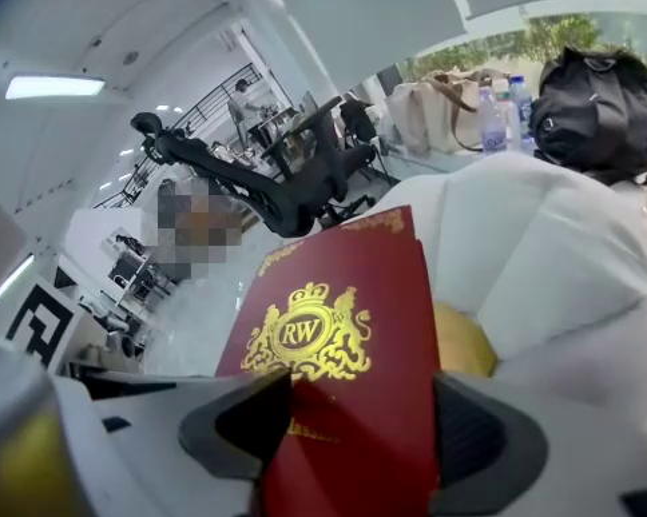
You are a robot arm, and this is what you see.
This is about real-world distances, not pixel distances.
How far is point x=297, y=213 from point x=349, y=307? About 75.4 cm.
By what amount is point x=306, y=136 deeper than point x=277, y=346? About 167.7 cm.
What's the additional depth of point x=349, y=307 compared with point x=262, y=386? About 3.5 cm.
How far away does point x=297, y=213 sit from the point where this was shot? About 81.7 cm.
From the camera's point of view, is point x=309, y=440 or point x=234, y=261 farther away? Point x=234, y=261.
Point x=234, y=261 to point x=306, y=136, how far? About 147.2 cm.
